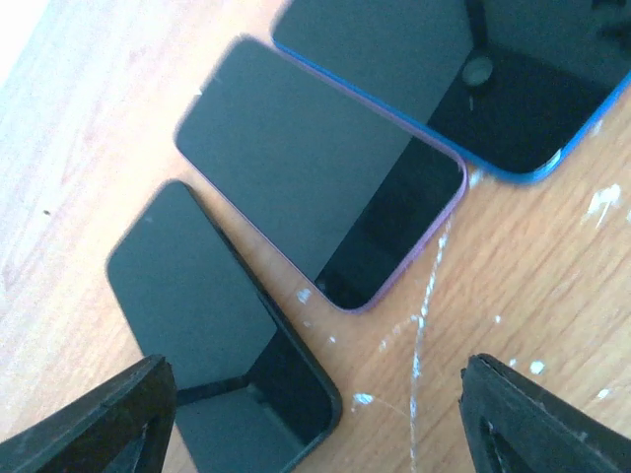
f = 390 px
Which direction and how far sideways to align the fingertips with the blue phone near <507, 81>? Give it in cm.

6.5cm right, more or less.

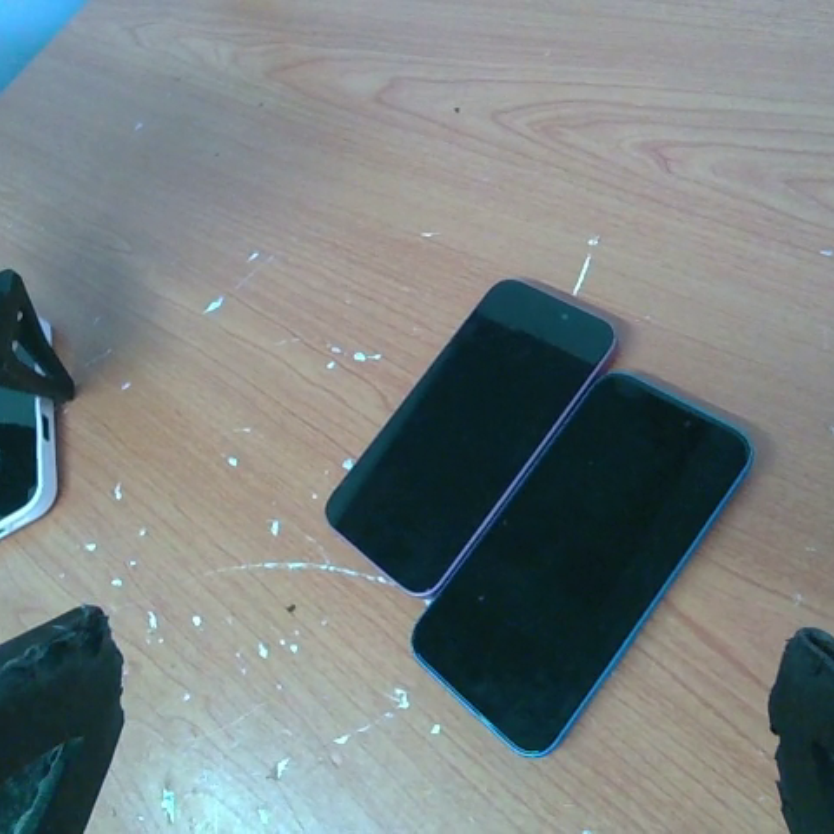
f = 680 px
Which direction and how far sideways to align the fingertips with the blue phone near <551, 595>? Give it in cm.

3.9cm right, more or less.

